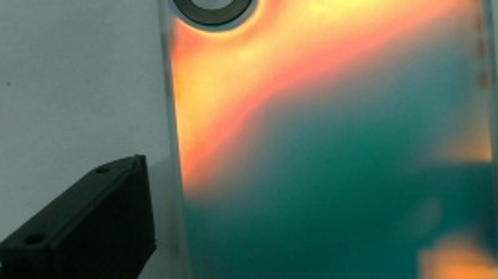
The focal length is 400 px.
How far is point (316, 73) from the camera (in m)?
0.09
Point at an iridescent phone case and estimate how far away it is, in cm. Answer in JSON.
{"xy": [331, 75], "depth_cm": 8.7}
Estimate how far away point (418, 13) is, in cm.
8.6
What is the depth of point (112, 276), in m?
0.08
